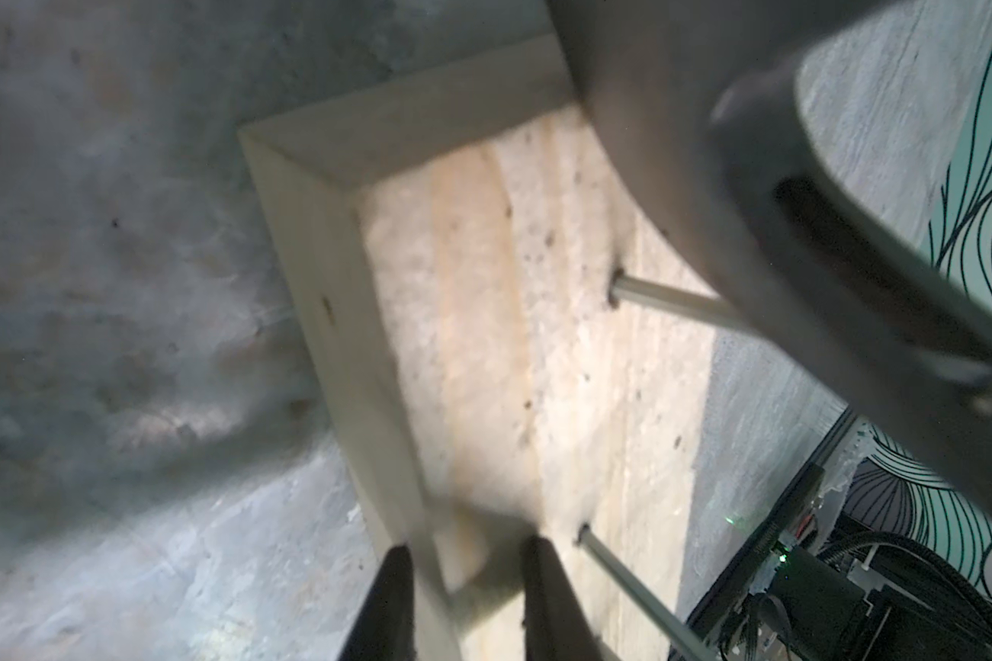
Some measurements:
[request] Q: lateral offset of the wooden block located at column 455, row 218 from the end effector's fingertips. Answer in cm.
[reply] 0.1cm to the left
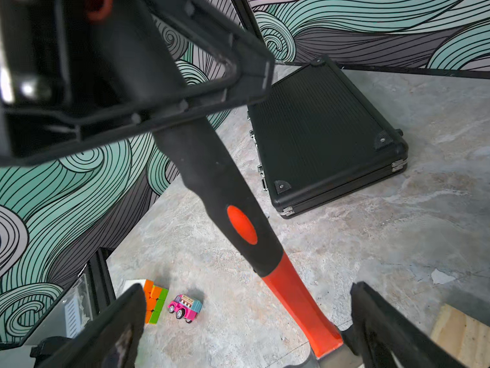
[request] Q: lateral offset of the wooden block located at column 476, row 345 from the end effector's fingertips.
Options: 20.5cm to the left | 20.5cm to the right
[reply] 20.5cm to the right
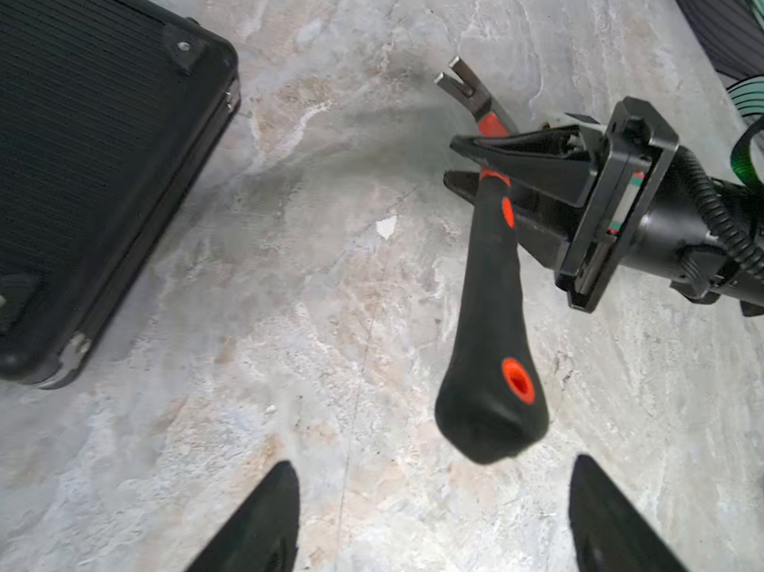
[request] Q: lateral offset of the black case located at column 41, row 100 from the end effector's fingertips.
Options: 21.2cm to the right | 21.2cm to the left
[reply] 21.2cm to the left
